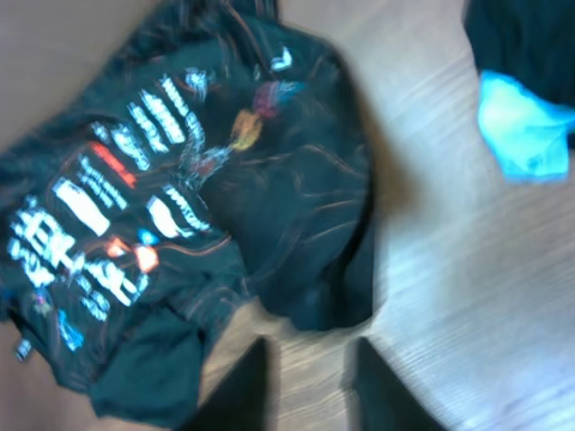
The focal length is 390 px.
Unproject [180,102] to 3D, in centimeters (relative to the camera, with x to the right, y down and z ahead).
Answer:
(-12.1, -12.9, 44.8)

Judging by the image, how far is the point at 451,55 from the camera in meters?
0.338

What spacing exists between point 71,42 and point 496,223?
0.471 metres

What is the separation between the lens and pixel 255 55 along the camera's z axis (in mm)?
408

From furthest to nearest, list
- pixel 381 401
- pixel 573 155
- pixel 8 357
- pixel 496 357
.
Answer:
pixel 8 357, pixel 496 357, pixel 573 155, pixel 381 401

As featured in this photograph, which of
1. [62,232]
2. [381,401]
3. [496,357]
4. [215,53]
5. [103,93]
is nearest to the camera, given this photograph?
[381,401]

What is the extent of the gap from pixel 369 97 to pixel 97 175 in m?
0.349

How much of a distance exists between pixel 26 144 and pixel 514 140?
576 millimetres

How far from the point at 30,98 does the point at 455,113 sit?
477 mm

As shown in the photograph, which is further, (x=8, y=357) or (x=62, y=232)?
(x=8, y=357)

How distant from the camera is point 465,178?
0.341 m

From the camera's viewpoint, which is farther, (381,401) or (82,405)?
(82,405)

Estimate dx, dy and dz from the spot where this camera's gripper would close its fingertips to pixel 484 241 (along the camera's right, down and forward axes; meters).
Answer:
(0.172, -0.011, 0.244)

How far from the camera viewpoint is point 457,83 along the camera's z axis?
33.8cm

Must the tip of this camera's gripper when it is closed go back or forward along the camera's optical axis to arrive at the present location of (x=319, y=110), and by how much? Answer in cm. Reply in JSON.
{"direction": "forward", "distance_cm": 25.6}

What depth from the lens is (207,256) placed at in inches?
17.43

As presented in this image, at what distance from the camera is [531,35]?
11.09 inches

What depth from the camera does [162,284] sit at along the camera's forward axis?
1.542ft

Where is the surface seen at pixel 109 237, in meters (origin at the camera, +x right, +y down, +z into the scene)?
(-0.223, 0.028, 0.501)

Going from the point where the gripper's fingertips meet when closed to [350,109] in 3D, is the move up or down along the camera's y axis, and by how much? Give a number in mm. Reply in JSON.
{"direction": "up", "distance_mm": 133}

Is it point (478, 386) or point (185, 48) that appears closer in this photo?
point (478, 386)

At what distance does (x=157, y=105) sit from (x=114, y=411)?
1.290 feet

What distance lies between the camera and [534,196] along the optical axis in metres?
0.320

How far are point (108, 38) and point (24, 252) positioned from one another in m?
0.318

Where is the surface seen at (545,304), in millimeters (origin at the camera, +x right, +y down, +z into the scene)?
(224, 78, 323)

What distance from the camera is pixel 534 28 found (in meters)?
0.280

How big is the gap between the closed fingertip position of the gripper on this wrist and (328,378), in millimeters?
344
